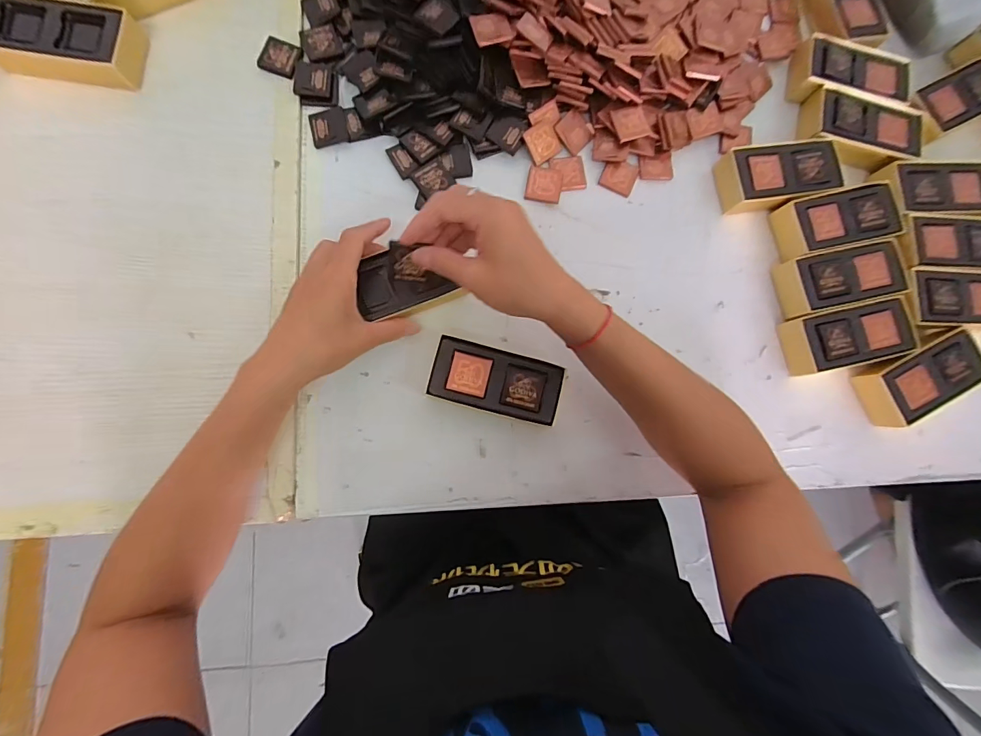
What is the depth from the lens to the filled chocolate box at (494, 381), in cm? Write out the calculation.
Edges: (433, 364), (559, 398)
Actual size across the line of sight: about 11.7 cm
Size in pixels = sqrt((559 - 433)^2 + (398 - 364)^2) = 131 px
Focal length: about 420 px
Depth = focal length * actual size / size in pixels = 420 * 11.7 / 131 = 37.5 cm
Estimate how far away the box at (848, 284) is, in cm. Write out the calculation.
Edges: (775, 294), (902, 263)
Actual size across the line of sight: about 12.9 cm
Size in pixels = sqrt((902 - 775)^2 + (294 - 263)^2) = 131 px
Depth = focal length * actual size / size in pixels = 420 * 12.9 / 131 = 41.4 cm
